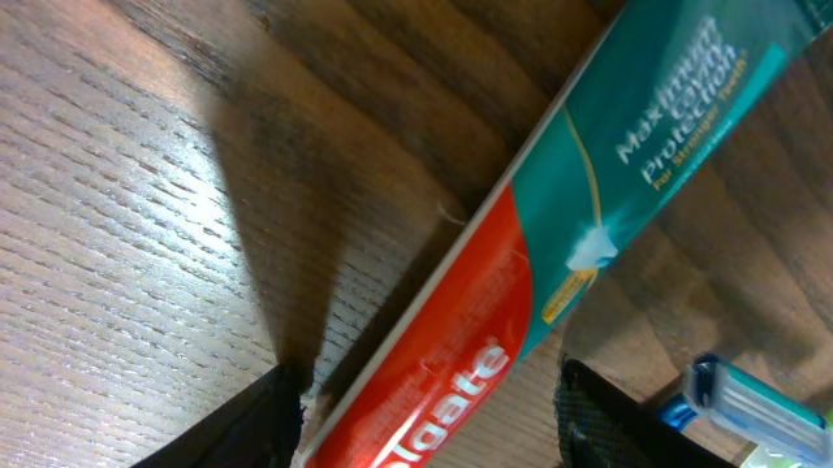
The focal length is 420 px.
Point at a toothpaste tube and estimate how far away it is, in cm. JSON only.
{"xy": [690, 56], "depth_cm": 5.6}
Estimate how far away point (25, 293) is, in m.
0.080
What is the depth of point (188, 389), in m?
0.096
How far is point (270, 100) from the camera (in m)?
0.065
